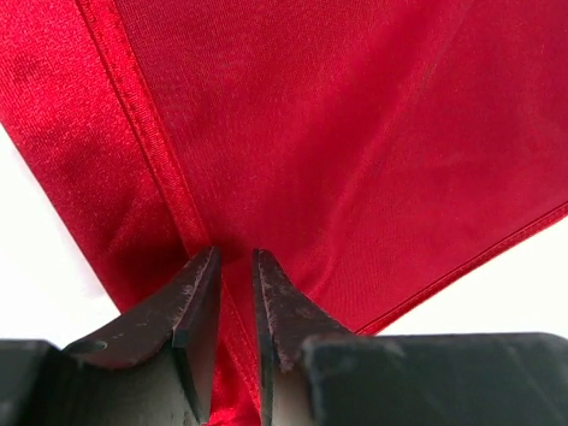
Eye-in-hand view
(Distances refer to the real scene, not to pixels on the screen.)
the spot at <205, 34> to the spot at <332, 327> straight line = 8.6 centimetres
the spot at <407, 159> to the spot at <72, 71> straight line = 12.4 centimetres
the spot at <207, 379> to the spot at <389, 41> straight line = 11.8 centimetres
